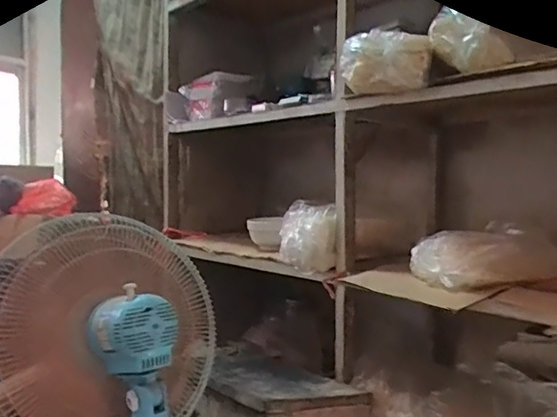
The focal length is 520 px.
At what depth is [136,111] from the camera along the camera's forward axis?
234.1 centimetres

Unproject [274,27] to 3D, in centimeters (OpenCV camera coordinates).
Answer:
(-1.4, -57.9, 166.1)

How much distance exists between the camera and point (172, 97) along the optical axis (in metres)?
1.676

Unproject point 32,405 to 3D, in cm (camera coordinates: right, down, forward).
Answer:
(-52.2, 41.8, 110.4)

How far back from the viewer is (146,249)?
98.9 centimetres

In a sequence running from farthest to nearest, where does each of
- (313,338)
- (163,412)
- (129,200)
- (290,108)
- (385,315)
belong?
(129,200)
(313,338)
(385,315)
(290,108)
(163,412)

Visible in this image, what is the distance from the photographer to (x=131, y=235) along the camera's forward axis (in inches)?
38.18

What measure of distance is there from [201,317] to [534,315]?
0.587 m

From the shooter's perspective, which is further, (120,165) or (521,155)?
(120,165)

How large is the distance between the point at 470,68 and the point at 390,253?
1.656 ft

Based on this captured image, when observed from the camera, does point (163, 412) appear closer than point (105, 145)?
Yes

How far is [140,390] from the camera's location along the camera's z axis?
79.7 cm

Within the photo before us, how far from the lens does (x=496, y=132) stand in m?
1.336

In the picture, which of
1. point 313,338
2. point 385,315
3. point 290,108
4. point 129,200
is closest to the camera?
point 290,108

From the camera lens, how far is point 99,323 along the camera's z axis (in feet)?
2.673

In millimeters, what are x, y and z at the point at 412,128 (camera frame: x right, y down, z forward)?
(366, -218, 1423)

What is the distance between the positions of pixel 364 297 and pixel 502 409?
483 mm

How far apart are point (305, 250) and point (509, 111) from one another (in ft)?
2.079

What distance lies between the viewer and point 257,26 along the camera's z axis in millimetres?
1688

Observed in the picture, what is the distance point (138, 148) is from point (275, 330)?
45.56 inches

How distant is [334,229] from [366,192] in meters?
0.422

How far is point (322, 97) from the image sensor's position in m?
1.258
